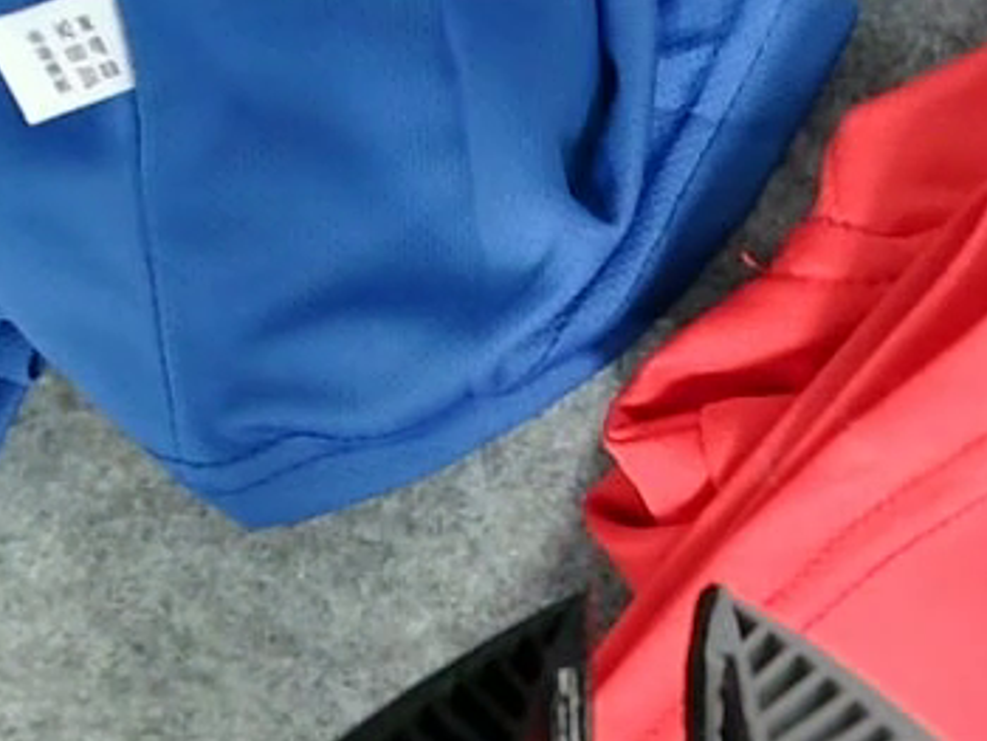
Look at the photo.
The depth at the blue cloth @ (480, 46) is 16.1cm.
In this image, the depth of the small white tag @ (54, 49) is roughly 15.6cm.
To fit around the small white tag @ (54, 49), the fingers should spread 1.5cm.
